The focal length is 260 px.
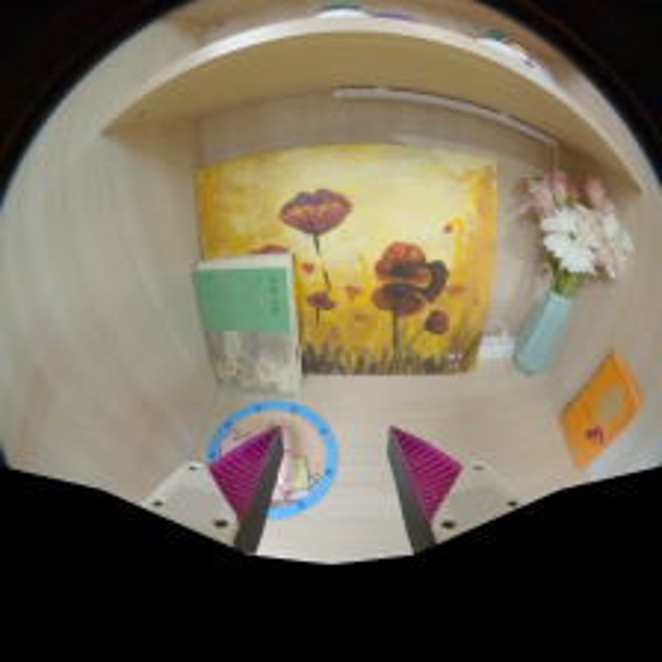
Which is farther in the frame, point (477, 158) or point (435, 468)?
point (477, 158)

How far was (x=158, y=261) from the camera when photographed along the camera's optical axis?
0.293 m

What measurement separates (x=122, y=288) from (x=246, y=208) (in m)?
0.228

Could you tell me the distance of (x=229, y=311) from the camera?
40.1 centimetres

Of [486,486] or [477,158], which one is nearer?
[486,486]

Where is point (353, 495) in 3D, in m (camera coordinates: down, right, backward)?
(0.234, 0.031, -0.312)

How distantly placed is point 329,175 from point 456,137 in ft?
0.760

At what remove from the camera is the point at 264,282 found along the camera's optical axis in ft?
1.218

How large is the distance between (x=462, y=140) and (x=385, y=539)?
61.3 cm

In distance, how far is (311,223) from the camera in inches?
14.40

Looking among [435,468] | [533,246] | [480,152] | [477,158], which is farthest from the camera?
[533,246]

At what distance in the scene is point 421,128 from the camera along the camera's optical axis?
297 millimetres

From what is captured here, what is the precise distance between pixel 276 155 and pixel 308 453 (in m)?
0.461

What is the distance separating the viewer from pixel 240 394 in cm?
46.8

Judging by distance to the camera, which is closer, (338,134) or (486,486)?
(486,486)

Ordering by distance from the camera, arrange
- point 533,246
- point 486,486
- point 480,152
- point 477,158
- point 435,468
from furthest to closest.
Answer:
point 533,246, point 480,152, point 477,158, point 435,468, point 486,486

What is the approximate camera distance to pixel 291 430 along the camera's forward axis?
0.403m

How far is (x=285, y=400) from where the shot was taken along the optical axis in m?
0.452

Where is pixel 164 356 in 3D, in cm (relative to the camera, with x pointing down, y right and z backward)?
(3.8, -24.3, -31.7)

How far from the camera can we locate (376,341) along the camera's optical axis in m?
0.444

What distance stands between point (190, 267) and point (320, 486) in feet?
1.310

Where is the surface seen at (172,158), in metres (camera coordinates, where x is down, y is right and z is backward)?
(-0.266, -0.245, -0.270)

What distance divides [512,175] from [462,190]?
151 millimetres
